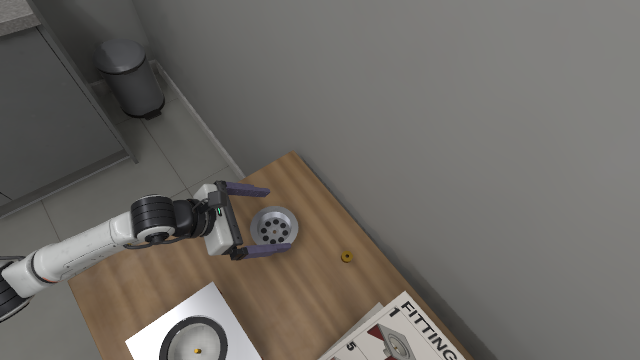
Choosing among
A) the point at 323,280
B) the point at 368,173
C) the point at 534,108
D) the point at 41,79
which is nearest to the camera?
the point at 534,108

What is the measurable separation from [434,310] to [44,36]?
1.466 m

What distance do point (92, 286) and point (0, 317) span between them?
181 millimetres

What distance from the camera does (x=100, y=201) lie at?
5.503ft

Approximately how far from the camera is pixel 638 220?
13.10 inches

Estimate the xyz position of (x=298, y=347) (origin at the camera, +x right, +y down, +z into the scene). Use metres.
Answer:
(-0.045, 0.350, 0.689)

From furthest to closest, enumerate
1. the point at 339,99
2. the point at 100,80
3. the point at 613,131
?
1. the point at 100,80
2. the point at 339,99
3. the point at 613,131

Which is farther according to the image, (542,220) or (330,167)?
(330,167)

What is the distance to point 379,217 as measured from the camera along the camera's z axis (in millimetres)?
773

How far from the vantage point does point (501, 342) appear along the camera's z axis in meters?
0.637

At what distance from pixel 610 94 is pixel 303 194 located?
0.654 meters

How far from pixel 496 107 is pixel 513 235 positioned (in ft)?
0.646

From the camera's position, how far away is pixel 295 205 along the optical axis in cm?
84.7

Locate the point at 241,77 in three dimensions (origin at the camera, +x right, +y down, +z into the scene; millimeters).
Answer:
(-244, -318, 1024)

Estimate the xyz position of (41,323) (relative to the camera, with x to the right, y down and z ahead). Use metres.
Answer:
(-1.174, 0.605, 1.391)

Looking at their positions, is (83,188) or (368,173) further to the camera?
(83,188)

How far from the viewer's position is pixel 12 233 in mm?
1557

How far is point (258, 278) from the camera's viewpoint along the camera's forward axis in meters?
0.748

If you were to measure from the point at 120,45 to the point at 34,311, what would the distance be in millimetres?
1297

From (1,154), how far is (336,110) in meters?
1.426

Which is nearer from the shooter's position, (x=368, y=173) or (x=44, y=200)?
(x=368, y=173)

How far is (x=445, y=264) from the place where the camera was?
2.142ft

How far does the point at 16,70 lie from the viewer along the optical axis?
112.1 cm
